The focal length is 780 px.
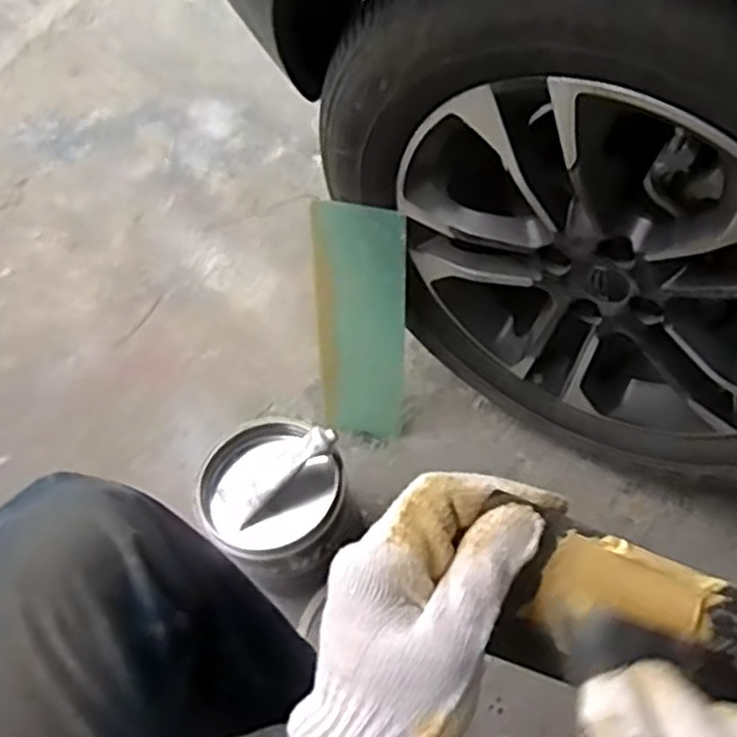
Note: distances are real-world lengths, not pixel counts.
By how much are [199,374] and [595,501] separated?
54.2cm

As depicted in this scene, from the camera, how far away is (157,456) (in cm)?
103.1

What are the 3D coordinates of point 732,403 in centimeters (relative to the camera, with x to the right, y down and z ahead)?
(36.5, 3.6, 73.6)

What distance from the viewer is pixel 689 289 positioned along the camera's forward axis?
63.6 cm

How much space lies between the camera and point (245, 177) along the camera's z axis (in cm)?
123.6

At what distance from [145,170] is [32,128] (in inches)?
7.82

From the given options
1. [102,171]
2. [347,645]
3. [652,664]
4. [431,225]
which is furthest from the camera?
[102,171]

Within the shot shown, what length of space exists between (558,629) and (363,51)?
50.2cm

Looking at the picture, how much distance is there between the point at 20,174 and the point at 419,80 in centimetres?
84.4

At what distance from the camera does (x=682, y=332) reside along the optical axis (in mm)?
683

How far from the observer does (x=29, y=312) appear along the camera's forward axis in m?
1.145

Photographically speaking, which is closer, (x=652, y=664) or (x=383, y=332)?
(x=652, y=664)

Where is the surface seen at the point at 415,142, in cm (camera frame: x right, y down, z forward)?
(4.7, -19.9, 70.0)

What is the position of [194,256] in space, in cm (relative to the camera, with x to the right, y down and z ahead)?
(-23.8, -15.7, 116.3)

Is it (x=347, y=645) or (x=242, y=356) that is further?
(x=242, y=356)

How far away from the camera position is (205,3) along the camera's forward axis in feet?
4.568

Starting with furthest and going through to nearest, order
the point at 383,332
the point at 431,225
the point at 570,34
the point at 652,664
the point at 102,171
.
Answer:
1. the point at 102,171
2. the point at 383,332
3. the point at 431,225
4. the point at 570,34
5. the point at 652,664

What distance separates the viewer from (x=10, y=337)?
112.3 cm

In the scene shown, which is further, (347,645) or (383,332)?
(383,332)

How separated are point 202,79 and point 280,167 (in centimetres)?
23.4

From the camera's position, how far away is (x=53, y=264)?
1186 mm

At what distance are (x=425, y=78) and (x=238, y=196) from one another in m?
0.645

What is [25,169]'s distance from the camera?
4.149 feet
